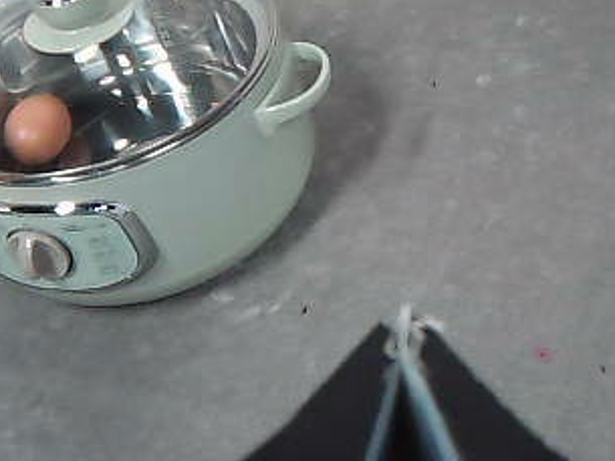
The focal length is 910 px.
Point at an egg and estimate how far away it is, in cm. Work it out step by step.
Position in the image: (35, 127)
Edges: (11, 156), (64, 103)
Size in the image = √((64 - 11)² + (156 - 103)²) = 75 px
Physical size ≈ 5.0 cm
Depth = focal length · physical size / size in the image = 910 · 5.0 / 75 = 60.7 cm
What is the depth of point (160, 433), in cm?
54.5
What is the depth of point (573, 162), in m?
0.66
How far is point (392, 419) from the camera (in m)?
0.11
